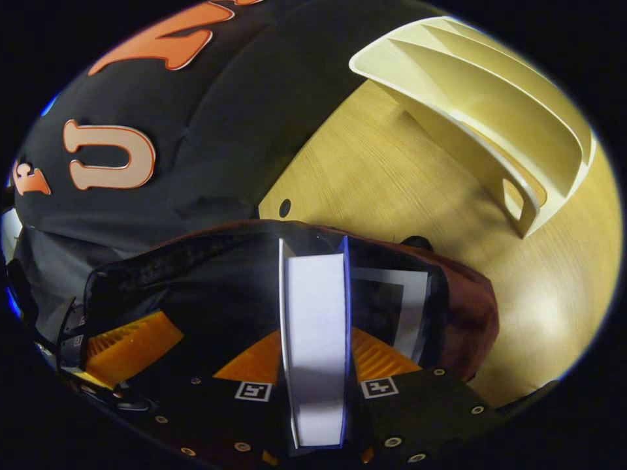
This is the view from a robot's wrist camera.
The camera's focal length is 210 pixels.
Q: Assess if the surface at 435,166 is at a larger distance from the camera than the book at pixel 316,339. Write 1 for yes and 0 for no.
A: 1
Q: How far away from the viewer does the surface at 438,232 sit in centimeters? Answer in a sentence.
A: The camera is 23.6cm from the surface at 438,232.
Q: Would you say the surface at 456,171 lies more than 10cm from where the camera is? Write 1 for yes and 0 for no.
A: 1
